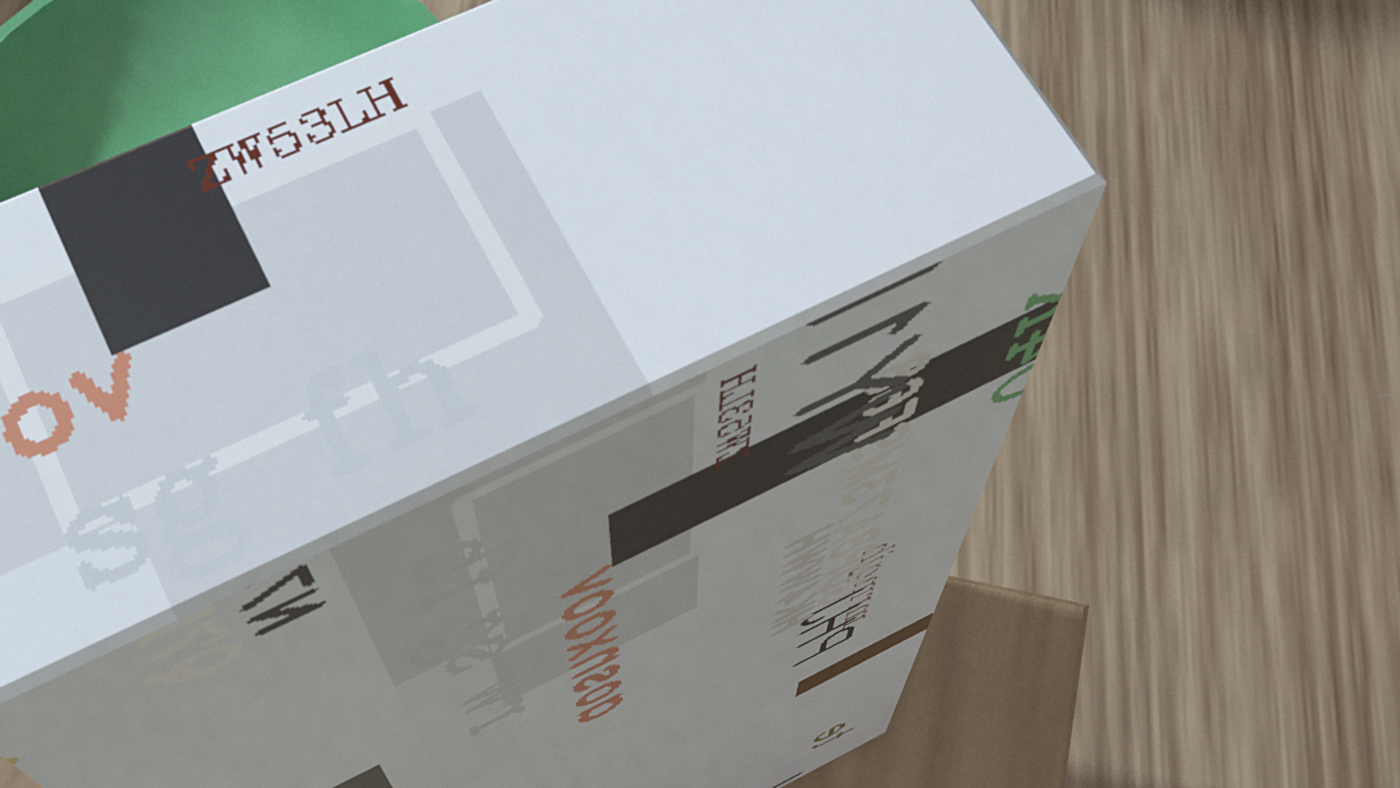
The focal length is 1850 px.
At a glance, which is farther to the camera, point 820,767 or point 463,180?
point 820,767

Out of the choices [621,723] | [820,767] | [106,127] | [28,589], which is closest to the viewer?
[28,589]

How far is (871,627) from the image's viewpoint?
0.239 meters

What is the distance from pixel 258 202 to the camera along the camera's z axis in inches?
5.80

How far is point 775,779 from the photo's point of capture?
29.2 cm

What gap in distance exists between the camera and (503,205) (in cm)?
14.8

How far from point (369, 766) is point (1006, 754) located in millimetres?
147

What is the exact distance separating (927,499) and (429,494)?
0.258 feet

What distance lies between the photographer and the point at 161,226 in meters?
0.146

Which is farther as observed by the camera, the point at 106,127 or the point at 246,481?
the point at 106,127

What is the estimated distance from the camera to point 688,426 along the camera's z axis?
0.493 ft

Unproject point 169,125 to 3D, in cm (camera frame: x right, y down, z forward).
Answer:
(-12.9, -6.5, 44.9)

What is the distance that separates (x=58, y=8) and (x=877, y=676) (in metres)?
0.276

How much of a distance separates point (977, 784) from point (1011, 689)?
0.017 meters

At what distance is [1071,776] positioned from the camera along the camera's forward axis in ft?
1.275

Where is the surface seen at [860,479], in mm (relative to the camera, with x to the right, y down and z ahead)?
(16, 9, 184)

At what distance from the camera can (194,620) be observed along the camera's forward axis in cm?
13.5

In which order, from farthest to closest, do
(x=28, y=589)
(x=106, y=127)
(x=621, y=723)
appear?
(x=106, y=127), (x=621, y=723), (x=28, y=589)

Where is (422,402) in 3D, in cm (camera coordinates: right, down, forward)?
(-2.1, 0.1, 14.0)

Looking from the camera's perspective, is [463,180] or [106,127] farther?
[106,127]

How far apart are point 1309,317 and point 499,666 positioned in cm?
30.9

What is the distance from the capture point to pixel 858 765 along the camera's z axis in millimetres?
303

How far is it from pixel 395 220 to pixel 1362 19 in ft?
1.274
